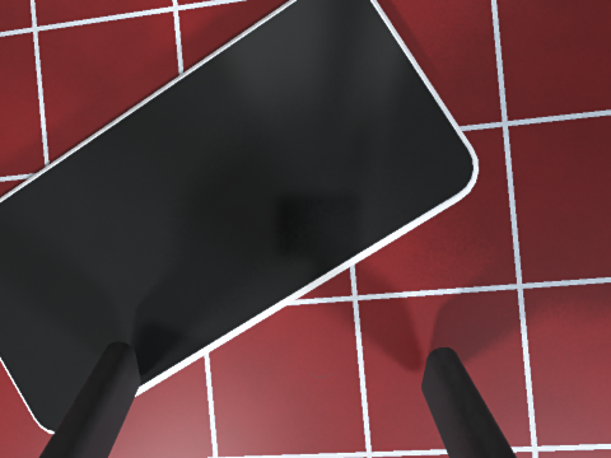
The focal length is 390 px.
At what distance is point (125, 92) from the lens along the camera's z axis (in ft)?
0.396

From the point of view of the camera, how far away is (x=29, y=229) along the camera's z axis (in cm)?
11.4

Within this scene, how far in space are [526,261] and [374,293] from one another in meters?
0.045

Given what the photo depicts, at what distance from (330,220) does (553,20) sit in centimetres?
8.7

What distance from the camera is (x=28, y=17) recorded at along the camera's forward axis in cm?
12.2

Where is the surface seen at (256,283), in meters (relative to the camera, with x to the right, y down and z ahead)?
(-0.014, 0.016, 0.112)

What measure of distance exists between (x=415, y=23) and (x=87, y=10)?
0.104 meters

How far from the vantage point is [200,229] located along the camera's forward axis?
112 millimetres

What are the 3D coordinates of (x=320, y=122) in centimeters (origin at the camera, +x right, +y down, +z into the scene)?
(0.4, -3.0, 11.1)

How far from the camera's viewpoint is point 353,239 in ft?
0.364

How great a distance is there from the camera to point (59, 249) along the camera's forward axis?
11.3 cm

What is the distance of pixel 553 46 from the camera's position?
0.117 meters

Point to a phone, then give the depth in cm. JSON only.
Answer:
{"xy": [213, 202], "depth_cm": 11.2}

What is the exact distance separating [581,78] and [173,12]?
0.405 ft

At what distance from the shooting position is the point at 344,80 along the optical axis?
111 mm
